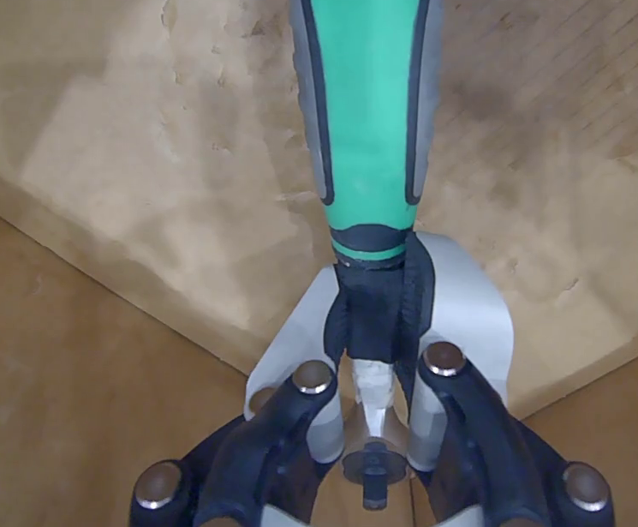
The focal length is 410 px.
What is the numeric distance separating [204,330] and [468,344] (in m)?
0.127

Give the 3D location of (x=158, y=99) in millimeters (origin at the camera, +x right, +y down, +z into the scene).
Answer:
(-50, -50, 135)

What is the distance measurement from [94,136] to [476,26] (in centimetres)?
12.5

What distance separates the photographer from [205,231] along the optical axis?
0.160 metres

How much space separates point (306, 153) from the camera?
0.139 m

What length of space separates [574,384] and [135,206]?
20.9cm

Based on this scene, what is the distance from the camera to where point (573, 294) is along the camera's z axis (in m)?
0.159

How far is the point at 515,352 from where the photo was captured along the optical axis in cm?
18.1

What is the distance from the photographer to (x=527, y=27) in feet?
0.355

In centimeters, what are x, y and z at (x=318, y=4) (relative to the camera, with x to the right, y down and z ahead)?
(-0.1, -4.5, 7.2)

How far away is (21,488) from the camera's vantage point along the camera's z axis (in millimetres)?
124

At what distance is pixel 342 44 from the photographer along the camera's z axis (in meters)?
0.073

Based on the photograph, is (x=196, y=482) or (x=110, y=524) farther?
(x=110, y=524)

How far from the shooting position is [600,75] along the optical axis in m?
0.112

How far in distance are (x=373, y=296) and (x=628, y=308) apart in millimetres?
131

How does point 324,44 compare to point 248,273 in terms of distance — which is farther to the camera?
point 248,273

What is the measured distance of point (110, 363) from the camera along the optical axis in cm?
16.2

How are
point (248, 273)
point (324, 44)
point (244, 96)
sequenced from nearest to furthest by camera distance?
point (324, 44), point (244, 96), point (248, 273)

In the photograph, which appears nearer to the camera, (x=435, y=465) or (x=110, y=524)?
(x=435, y=465)

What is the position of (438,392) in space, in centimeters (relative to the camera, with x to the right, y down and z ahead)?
(2.3, 2.6, 8.0)

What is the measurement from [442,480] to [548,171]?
0.104 m

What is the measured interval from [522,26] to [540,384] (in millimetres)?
162

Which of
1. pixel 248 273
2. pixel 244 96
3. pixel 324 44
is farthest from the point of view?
pixel 248 273
